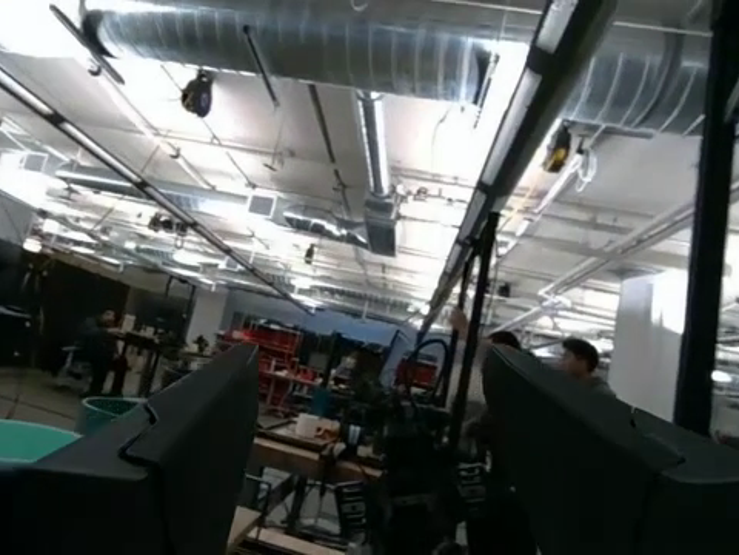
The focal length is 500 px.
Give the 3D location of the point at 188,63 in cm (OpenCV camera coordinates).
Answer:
(-102.4, -120.5, 275.0)

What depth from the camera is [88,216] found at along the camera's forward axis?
533.2cm

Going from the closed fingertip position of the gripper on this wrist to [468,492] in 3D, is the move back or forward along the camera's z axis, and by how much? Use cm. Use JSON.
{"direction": "forward", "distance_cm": 50.0}

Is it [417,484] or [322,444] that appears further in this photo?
[322,444]

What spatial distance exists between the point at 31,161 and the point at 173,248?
170.7 cm

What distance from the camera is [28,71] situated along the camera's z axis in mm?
3745

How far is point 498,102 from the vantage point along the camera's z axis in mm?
2735

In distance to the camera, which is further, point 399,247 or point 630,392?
point 399,247

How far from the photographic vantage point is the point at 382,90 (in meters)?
2.701

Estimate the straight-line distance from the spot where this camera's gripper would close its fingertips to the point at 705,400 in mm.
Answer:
762

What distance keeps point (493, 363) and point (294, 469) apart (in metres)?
1.822

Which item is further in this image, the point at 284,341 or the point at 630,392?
the point at 284,341

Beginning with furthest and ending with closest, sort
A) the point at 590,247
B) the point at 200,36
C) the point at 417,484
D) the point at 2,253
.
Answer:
1. the point at 590,247
2. the point at 2,253
3. the point at 200,36
4. the point at 417,484

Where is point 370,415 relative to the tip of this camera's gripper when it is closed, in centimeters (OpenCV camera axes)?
(-0.3, 50.8, 180.2)

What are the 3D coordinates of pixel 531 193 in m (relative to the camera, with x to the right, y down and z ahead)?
(1.375, -0.715, 4.349)

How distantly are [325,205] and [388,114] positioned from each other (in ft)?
7.409

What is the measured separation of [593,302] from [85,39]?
5.224 meters

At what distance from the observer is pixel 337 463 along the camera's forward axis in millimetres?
1794

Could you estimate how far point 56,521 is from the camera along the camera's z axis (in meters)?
0.039

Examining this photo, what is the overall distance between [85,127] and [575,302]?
17.625 feet

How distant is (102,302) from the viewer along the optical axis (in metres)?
5.223

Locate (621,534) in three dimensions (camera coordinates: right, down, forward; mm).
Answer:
(32, 33, 65)

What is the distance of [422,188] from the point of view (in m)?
4.773

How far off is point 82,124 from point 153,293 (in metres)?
1.934

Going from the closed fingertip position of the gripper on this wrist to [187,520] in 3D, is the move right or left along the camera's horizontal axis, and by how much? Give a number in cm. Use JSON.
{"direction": "left", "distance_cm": 2.7}

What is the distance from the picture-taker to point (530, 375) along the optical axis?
89mm

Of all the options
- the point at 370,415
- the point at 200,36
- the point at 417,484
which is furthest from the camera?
the point at 200,36
